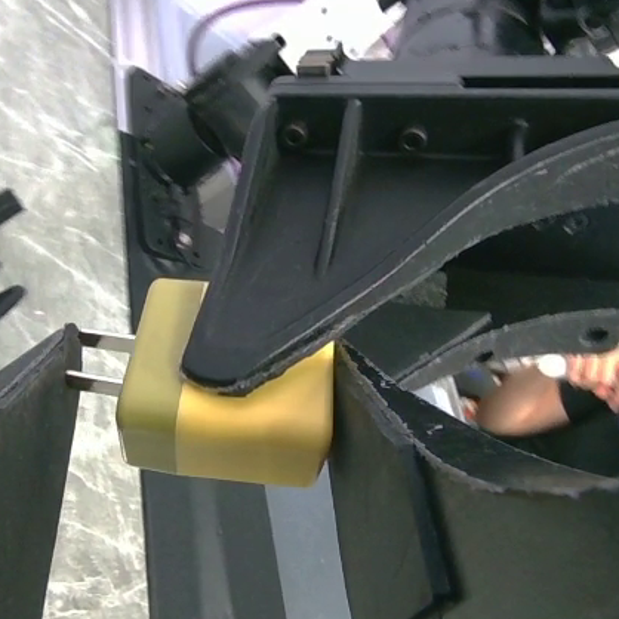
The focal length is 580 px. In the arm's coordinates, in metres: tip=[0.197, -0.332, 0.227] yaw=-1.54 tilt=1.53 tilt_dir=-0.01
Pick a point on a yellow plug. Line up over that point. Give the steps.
Yellow plug: pixel (181, 428)
Where the gripper would land: (204, 346)
Offset right in the picture ≈ -0.015 m
Offset up in the picture ≈ -0.030 m
Picture right, in the arm's axes = (cos(yaw), sin(yaw)) = (cos(-1.54), sin(-1.54)) = (0.031, -1.000)
Picture up, in the arm's axes = (-sin(yaw), cos(yaw)) = (1.000, 0.031)
Move = offset right × picture right + offset up × picture up = -0.015 × (0.031, -1.000) + (-0.030) × (1.000, 0.031) = (-0.030, 0.014) m
New position = tip + move = (0.197, -0.332) + (-0.030, 0.014) = (0.167, -0.318) m
Length of the move = √((-0.030)² + 0.014²) = 0.033 m
Already lined up (within 0.02 m)? 0.033 ≥ 0.02, so no
